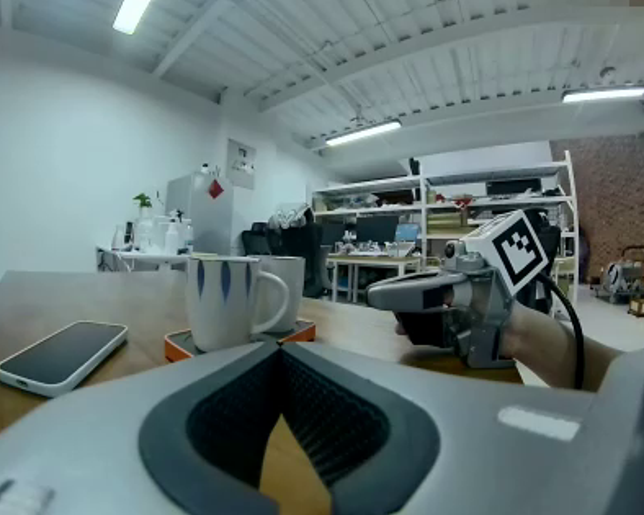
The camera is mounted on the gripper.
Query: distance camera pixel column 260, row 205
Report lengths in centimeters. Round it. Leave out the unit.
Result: 348
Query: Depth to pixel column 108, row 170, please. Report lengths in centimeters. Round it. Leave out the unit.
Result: 184
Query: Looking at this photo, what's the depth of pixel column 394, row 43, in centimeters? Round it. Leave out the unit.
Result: 209
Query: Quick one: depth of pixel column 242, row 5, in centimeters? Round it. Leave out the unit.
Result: 140
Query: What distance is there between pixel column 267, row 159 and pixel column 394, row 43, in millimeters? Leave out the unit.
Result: 2348
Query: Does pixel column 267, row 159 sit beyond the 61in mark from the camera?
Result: Yes.
